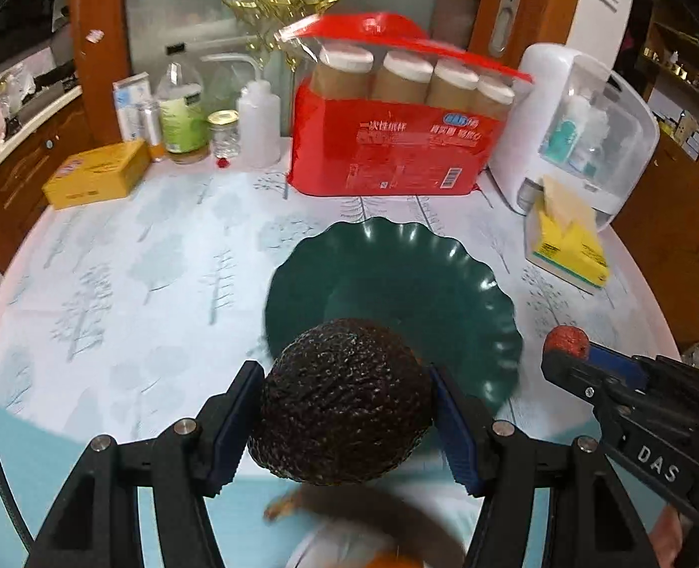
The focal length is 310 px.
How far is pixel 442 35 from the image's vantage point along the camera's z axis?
39.7 centimetres

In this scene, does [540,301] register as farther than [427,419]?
Yes

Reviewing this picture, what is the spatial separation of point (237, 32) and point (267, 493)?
0.615m

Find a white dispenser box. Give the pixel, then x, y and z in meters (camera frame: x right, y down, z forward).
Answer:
[576, 135], at (0.393, -0.256, 0.376)

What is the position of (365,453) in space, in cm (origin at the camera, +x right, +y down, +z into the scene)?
(0.5, 5.1, 8.3)

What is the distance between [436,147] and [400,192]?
0.283 ft

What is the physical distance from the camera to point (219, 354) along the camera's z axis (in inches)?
9.67

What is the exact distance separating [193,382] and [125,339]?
0.293 feet

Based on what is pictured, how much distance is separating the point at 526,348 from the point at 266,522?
0.980 ft

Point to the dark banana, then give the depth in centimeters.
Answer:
(366, 510), 16.7 centimeters

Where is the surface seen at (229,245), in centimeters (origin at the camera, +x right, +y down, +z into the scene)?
(-13.3, -4.3, 32.2)

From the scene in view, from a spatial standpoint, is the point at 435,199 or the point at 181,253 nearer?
the point at 181,253

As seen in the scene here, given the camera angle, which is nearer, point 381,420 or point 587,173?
point 381,420

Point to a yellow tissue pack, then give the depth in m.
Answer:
[566,245], 0.335 m

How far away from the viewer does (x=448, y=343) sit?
0.276 metres

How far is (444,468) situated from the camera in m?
0.210

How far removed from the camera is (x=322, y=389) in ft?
0.285

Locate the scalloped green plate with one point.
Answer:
(391, 270)

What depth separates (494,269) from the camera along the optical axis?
357mm

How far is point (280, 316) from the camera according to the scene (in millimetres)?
254

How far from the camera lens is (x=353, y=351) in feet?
0.314

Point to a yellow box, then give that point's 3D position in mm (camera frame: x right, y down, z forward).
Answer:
(97,175), at (-368, -162, 317)
